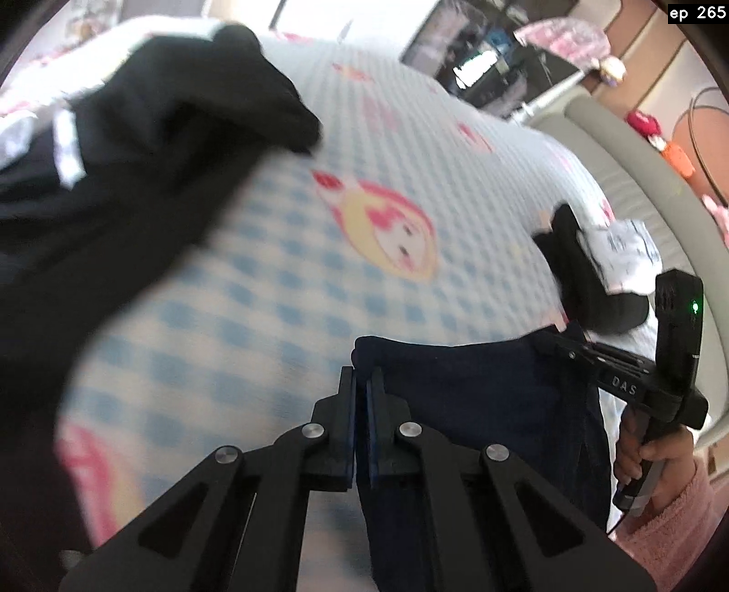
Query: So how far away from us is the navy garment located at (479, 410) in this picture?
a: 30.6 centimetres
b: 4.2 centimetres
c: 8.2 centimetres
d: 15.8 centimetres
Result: d
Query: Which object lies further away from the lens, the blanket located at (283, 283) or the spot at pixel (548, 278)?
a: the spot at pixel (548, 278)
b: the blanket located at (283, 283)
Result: a
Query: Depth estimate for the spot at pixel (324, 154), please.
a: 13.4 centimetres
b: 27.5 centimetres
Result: b
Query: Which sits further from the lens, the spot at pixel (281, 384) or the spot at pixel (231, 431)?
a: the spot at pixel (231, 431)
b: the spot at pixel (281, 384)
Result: b
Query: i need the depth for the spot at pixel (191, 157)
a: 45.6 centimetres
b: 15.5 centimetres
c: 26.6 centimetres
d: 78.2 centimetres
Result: b
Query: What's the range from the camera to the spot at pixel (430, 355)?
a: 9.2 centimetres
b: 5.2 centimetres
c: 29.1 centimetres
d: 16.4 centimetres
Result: d
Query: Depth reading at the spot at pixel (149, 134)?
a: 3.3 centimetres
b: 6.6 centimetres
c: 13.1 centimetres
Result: c
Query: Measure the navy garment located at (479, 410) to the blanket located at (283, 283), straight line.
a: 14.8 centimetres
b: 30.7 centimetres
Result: a
